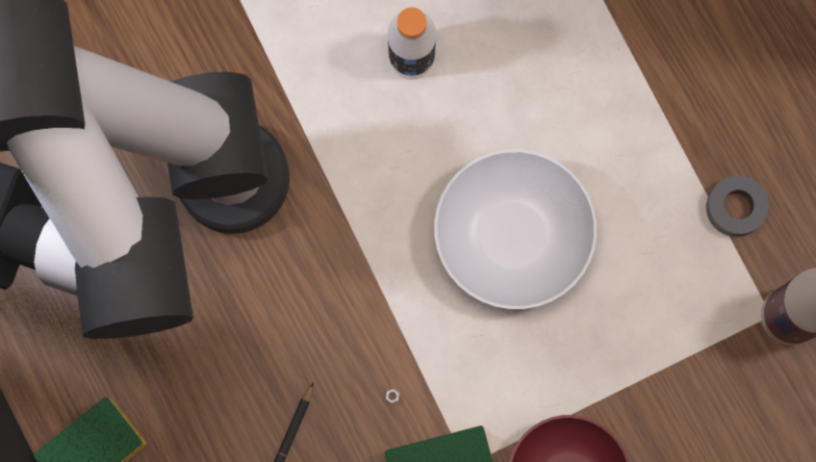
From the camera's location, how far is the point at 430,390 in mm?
1633

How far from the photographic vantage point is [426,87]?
1.694 metres

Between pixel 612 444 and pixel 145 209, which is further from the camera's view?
pixel 612 444

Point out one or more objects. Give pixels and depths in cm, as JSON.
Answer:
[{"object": "bottle", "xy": [412, 43], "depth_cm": 159.7}, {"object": "sponge", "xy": [94, 438], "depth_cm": 159.2}]

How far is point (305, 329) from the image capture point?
1.646 metres

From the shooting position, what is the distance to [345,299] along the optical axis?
165.1cm

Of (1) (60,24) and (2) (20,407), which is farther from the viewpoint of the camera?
(2) (20,407)

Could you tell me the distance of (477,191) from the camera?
165.8 cm

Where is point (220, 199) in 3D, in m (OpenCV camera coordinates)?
(-0.194, -0.032, 1.615)

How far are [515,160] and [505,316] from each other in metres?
0.165

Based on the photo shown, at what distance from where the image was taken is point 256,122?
1.488 metres

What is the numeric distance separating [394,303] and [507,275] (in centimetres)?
12.4

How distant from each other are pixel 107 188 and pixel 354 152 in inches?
19.03

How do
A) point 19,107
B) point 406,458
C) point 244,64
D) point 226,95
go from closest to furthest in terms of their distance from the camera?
point 19,107
point 226,95
point 406,458
point 244,64

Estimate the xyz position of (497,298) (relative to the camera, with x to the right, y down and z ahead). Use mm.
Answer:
(93, 70, 1621)

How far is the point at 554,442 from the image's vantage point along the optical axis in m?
1.616

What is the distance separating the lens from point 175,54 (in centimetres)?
170.2

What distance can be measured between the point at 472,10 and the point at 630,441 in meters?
0.496
